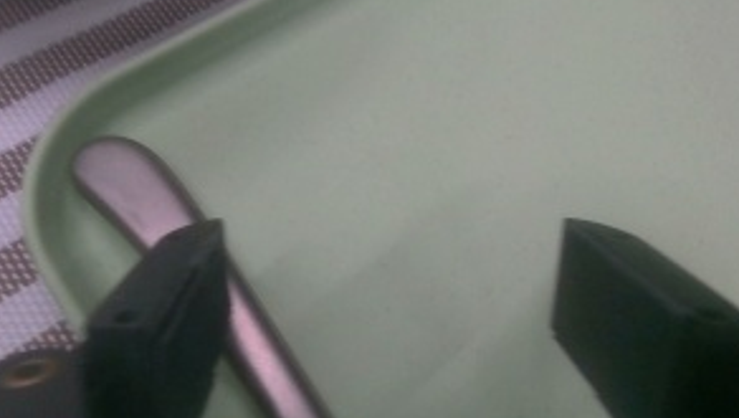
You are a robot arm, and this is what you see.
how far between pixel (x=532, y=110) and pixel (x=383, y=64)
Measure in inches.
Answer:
1.6 in
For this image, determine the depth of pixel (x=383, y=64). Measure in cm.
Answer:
14.9 cm
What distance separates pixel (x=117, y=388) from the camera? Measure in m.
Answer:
0.061 m
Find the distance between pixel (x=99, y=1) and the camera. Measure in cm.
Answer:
14.8 cm
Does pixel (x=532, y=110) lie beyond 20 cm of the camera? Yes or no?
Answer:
no
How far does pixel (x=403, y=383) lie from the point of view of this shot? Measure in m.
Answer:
0.118 m
